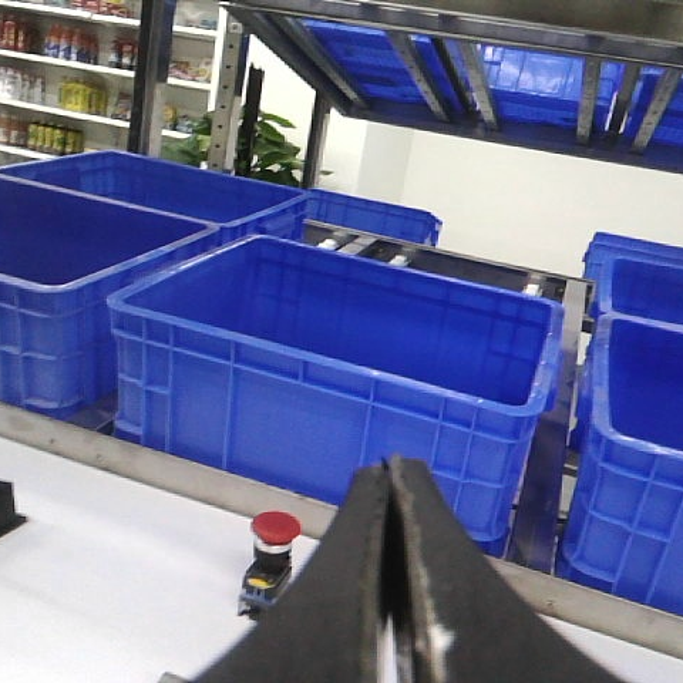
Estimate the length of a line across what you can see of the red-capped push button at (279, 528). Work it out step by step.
True size ≈ 3.7 cm
Edge pixels: (252, 528), (300, 528)
Apparent size = 300 - 252 = 48 px
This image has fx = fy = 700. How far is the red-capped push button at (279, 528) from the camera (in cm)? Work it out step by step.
Depth = focal length * true size / apparent size = 700 * 3.7 / 48 = 54.0 cm
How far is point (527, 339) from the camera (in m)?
0.880
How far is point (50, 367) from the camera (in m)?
0.725
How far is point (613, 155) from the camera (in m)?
2.342
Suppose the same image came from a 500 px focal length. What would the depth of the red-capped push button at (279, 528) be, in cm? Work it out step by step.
Depth = focal length * true size / apparent size = 500 * 3.7 / 48 = 38.5 cm
